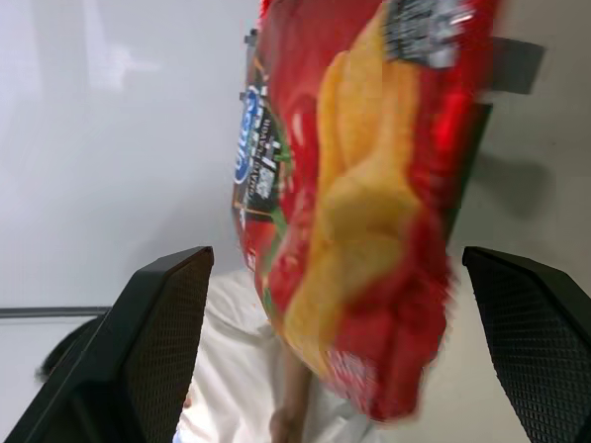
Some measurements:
the spot at pixel column 147, row 95 farther than the spot at pixel column 266, row 116 by: 71.1 cm
Distance (the spot at pixel column 147, row 95, the spot at pixel column 503, row 301): 95.6 cm
farther target (the spot at pixel column 86, row 21, the spot at pixel column 503, row 301): The spot at pixel column 86, row 21
how much farther the spot at pixel column 264, row 243 is than the spot at pixel column 406, row 91: 9.8 cm
point-to-point distance the spot at pixel column 406, row 91–the spot at pixel column 126, row 310: 7.2 cm
3D dist the spot at pixel column 266, row 116 to the spot at pixel column 86, row 21: 84.3 cm
